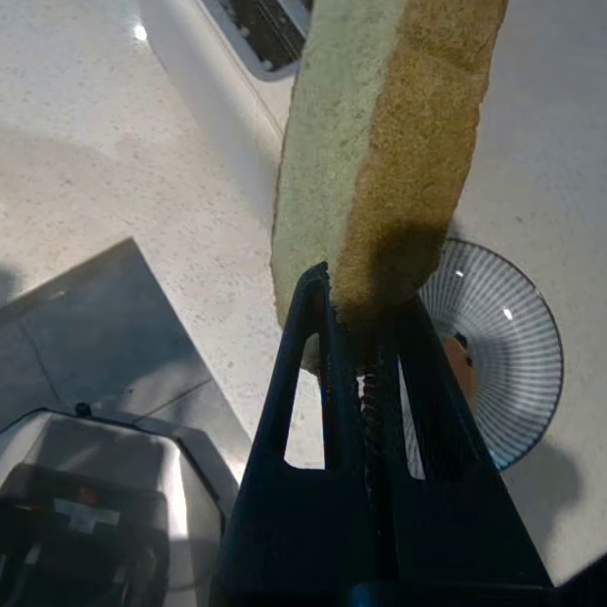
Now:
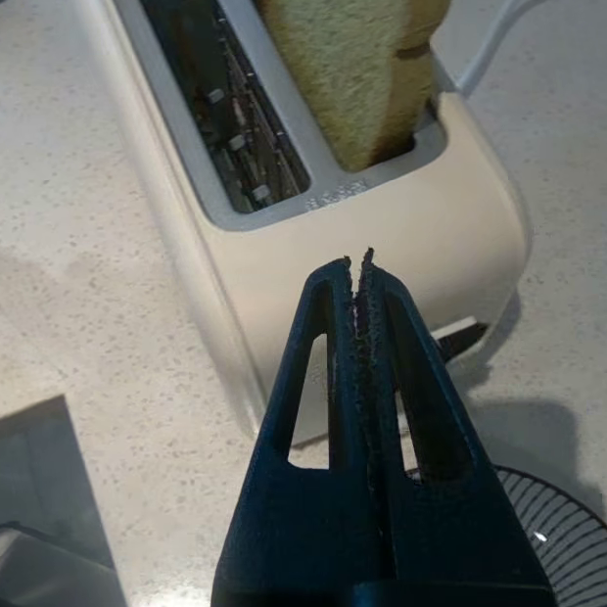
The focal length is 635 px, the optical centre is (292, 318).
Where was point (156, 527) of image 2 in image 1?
[216, 312]
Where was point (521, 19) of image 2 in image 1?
out of view
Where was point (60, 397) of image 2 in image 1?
[130, 239]
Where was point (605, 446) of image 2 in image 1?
[511, 226]
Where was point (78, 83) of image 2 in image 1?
[90, 2]
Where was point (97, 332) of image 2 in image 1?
[148, 189]
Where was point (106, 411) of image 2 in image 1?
[165, 242]
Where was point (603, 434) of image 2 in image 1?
[509, 218]
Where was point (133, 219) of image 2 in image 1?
[157, 104]
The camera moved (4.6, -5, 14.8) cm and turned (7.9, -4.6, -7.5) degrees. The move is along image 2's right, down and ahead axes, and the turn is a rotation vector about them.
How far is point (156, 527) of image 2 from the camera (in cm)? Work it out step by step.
In image 1: (216, 312)
Lens distortion: small
Corrected for the turn = (216, 312) rotated by (-7.9, 4.6, 7.5) degrees = (263, 393)
Disparity in y = 393 - 527 = -134 px
Pixels from centre = 393 - 318 = 75 px
Depth = (focal length * move down - pixels from centre * move ahead) / disparity = (635 * (-5) - 75 * 14.8) / (-134) = (-3175 - 1110) / (-134) = -4285 / (-134) = 32.0 cm
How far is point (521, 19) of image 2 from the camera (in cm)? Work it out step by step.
In image 1: out of view, so can't triangulate
Estimated depth ~ 45.4 cm
